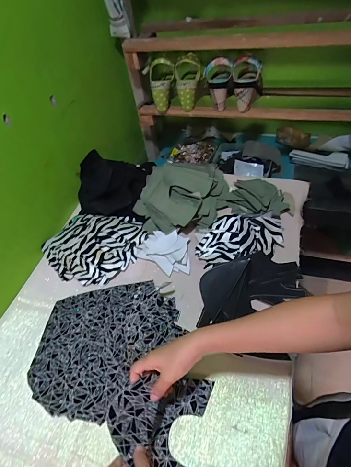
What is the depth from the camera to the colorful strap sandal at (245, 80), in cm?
87.1
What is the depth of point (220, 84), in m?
0.822
